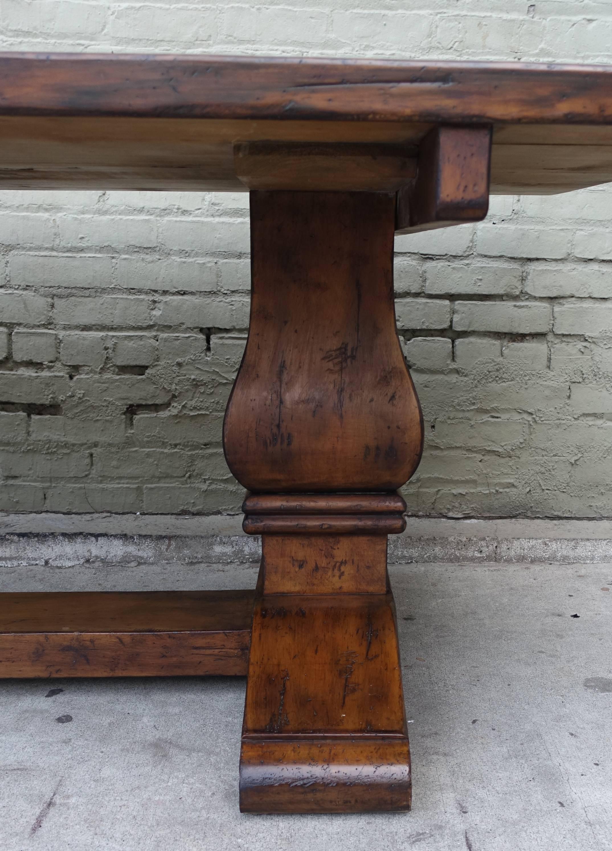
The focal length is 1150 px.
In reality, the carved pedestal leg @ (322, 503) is 0.18 m wide.
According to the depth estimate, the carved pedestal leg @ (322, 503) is 1.34 m from the camera.
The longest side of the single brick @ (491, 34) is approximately 0.19 m.
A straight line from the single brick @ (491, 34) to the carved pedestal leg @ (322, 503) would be 1.13 m long.
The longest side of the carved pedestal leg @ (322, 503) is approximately 0.71 m.
